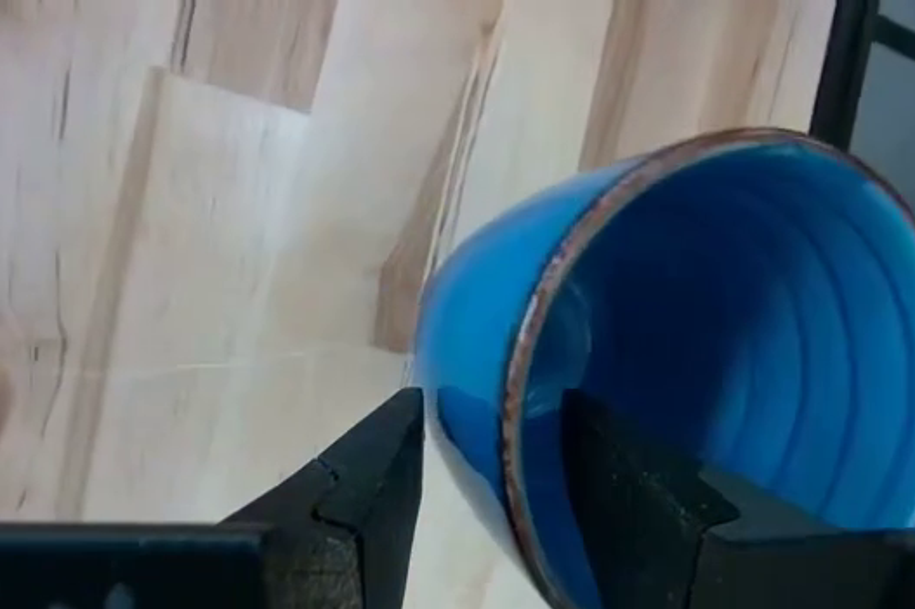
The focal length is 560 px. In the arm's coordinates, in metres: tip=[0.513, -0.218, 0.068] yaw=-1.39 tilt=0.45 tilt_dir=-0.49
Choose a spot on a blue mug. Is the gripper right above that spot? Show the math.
Blue mug: at (705, 285)
Where the gripper would land: (415, 377)
Offset right in the picture: about 0.052 m
Offset up in the picture: about 0.026 m
Picture right, in the arm's axes = (cos(yaw), sin(yaw)) = (cos(-1.39), sin(-1.39)) = (0.180, -0.984)
Picture up, in the arm's axes = (-sin(yaw), cos(yaw)) = (0.984, 0.180)
Move = offset right * picture right + offset up * picture up = 0.052 * (0.180, -0.984) + 0.026 * (0.984, 0.180) = (0.035, -0.046) m
New position = tip + move = (0.513, -0.218) + (0.035, -0.046) = (0.548, -0.264) m
Length of the move = sqrt(0.035^2 + (-0.046)^2) = 0.058 m
Lined up (within 0.02 m)? 0.058 >= 0.02, so no
